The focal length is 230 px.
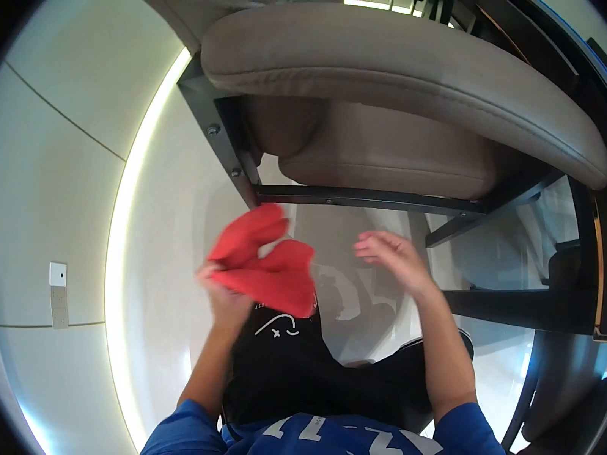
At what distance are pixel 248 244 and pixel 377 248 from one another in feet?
0.669

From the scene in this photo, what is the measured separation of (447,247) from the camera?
0.724m

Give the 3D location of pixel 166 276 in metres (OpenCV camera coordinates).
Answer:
(-0.538, 0.186, 0.781)

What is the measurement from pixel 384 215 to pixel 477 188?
483 millimetres

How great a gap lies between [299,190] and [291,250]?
0.106 metres

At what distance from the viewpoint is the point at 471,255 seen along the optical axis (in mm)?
705

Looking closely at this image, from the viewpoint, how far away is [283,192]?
38.7cm

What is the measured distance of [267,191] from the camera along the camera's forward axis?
38.4 centimetres

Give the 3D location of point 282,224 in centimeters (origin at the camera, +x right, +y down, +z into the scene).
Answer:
(-3.8, -0.5, 41.9)

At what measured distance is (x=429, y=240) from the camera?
734 mm

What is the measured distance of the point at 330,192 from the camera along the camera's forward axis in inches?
15.14

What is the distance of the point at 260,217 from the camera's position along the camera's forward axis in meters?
0.387

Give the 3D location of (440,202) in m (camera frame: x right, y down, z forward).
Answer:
(0.255, -0.049, 0.378)

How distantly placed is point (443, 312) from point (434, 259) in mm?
503

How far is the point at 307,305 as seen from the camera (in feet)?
1.078

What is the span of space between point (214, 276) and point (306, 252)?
0.181 m

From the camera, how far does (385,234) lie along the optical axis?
380mm
